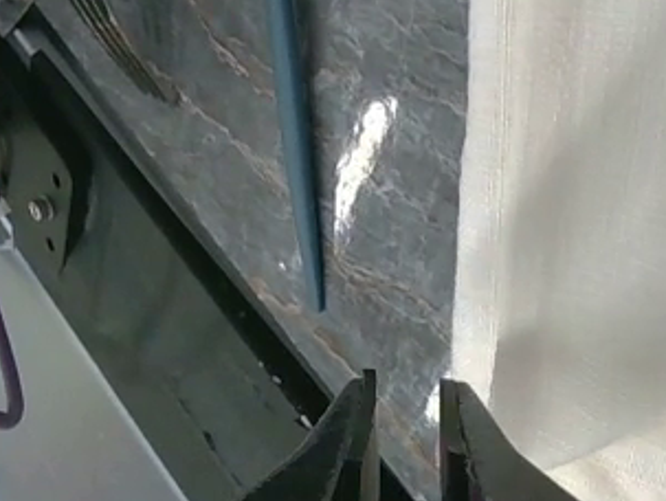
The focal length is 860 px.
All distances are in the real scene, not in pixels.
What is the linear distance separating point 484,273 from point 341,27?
0.07m

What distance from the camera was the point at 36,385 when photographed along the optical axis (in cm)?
49.8

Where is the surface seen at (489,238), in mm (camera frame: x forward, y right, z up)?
(184, 34, 3)

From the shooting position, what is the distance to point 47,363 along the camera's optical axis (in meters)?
0.46

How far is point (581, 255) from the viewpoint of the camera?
0.17 metres

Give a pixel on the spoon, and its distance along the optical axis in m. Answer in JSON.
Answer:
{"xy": [289, 40], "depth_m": 0.213}

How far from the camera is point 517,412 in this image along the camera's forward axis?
19.7 centimetres

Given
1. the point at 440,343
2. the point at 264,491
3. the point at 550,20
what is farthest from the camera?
the point at 440,343

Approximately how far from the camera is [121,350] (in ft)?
1.23

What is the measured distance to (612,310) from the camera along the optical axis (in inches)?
6.69

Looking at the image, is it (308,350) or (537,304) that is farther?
(308,350)

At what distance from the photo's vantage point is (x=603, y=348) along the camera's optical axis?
6.89 inches

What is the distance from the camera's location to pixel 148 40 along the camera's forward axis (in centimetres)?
27.8

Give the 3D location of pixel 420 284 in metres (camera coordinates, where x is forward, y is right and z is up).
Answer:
(0.214, 0.022, -0.009)

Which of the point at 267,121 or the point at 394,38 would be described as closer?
the point at 394,38

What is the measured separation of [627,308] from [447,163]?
0.05 meters

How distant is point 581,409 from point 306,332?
10.1 centimetres
